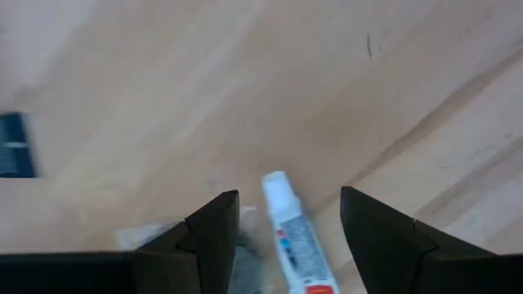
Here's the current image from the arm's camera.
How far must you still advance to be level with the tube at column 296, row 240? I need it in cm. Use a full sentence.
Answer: The gripper's remaining advance to be level with the tube at column 296, row 240 is 4.6 cm.
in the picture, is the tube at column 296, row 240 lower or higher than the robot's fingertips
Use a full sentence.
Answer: The tube at column 296, row 240 is lower in the picture.
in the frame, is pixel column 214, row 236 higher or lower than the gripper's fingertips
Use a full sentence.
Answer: In the frame, pixel column 214, row 236 appears lower than the gripper's fingertips.
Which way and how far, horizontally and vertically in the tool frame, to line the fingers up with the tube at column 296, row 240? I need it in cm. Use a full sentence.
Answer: In the tool frame, pointing the fingers straight at the tube at column 296, row 240 calls for a shift of 1.1 cm right and 6.0 cm down.
